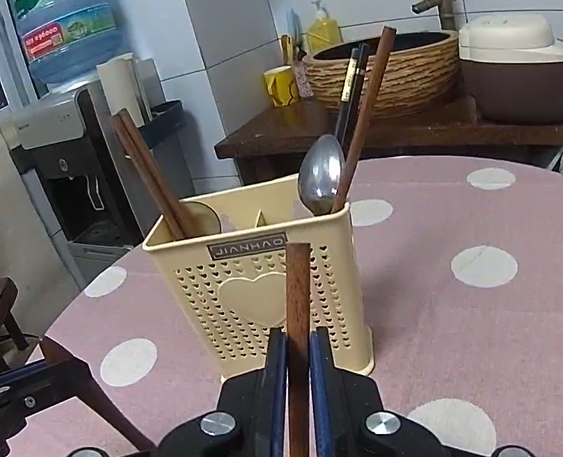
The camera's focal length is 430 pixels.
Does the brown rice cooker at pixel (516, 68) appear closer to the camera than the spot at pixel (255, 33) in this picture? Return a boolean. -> True
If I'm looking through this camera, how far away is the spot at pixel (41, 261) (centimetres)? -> Approximately 110.5 cm
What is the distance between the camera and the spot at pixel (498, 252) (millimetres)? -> Approximately 411 mm
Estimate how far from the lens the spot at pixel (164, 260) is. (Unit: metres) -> Approximately 0.284 m
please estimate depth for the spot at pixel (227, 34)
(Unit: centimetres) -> Approximately 105.8 cm
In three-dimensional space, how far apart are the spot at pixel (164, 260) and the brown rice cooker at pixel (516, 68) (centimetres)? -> Approximately 64.6 cm
